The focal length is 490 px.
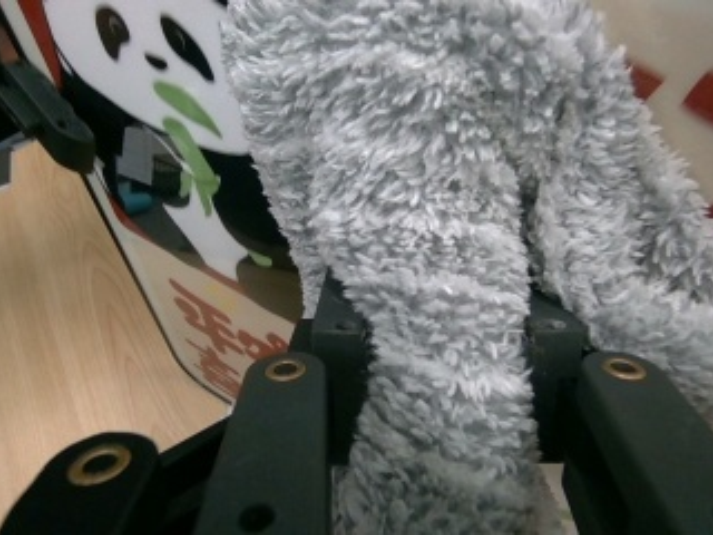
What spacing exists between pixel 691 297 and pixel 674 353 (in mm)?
10

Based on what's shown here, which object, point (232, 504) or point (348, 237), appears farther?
point (348, 237)

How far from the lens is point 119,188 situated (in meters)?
0.208

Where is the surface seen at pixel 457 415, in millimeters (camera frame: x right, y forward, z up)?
(15, 72, -22)

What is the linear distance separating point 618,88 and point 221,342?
0.237 metres

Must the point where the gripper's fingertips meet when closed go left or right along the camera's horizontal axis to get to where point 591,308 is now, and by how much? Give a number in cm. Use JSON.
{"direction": "right", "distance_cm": 2.4}

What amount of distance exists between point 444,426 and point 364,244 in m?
0.031

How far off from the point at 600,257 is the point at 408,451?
4.5cm

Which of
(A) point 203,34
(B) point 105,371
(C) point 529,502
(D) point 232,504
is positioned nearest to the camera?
(D) point 232,504

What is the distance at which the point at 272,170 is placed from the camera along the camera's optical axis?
0.090 m

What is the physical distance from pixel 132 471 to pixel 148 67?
0.123 meters

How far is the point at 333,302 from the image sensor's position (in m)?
0.084

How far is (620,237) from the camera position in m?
0.079

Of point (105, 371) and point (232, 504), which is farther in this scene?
point (105, 371)

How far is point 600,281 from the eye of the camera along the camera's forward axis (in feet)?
0.260

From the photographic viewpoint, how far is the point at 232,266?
20.0cm

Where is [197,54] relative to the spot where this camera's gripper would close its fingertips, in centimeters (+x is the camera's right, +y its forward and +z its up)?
(-5.7, 1.7, 6.2)

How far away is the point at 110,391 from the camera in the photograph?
1.192 ft

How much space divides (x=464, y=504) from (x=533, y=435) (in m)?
0.015

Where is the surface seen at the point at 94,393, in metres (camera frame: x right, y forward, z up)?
(-0.191, 0.364, -0.092)

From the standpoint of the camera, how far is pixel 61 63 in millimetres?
169

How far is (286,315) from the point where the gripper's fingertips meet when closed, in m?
0.103

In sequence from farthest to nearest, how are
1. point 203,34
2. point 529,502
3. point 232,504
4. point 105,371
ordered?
point 105,371, point 203,34, point 529,502, point 232,504

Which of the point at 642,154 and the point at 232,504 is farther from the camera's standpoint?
the point at 642,154

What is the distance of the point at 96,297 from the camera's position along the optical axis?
39.9 centimetres

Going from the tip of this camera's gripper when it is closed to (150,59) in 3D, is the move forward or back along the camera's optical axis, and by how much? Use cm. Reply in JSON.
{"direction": "forward", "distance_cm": 2.8}

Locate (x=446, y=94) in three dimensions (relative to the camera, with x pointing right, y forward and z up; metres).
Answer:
(0.014, 0.074, 0.027)
